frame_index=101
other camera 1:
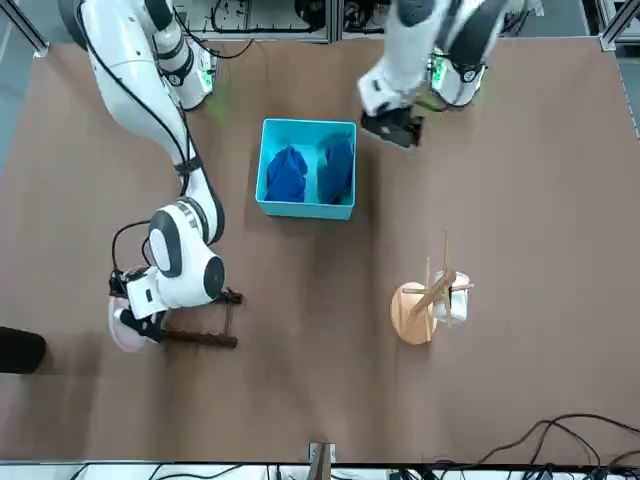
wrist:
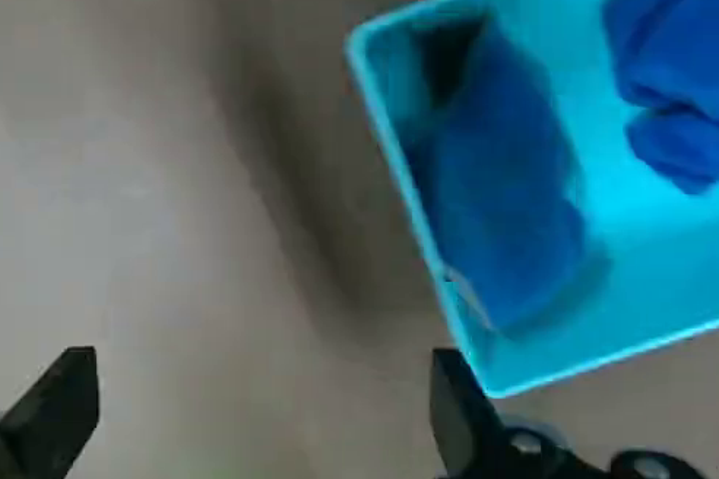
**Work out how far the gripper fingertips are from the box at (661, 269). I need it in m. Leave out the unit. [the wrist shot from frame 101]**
0.351

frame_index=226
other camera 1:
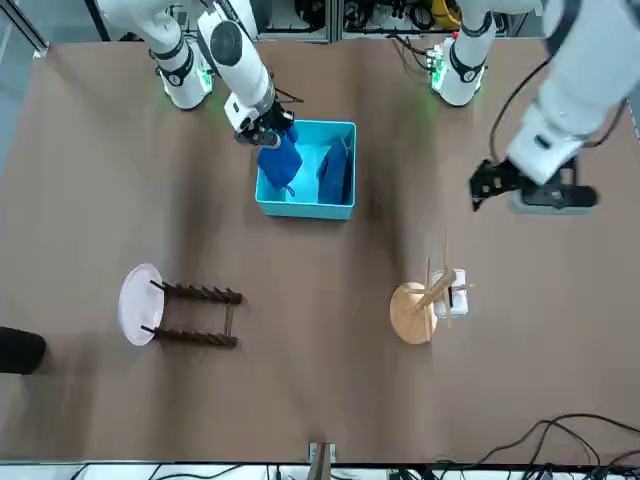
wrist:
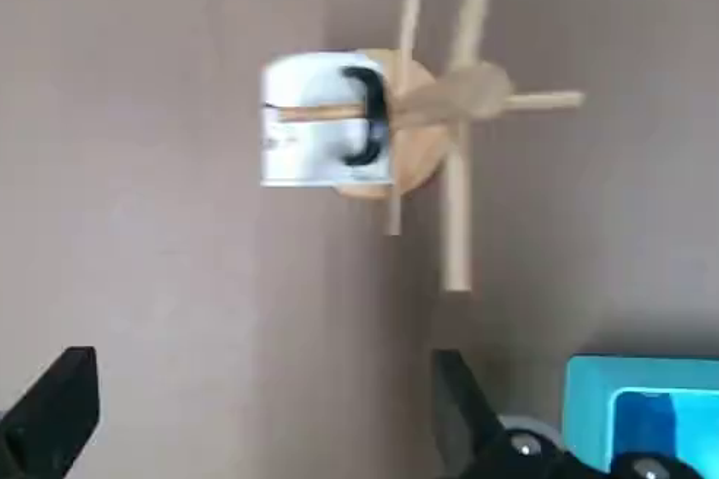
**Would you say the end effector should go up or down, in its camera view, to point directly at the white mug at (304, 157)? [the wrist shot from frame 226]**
up

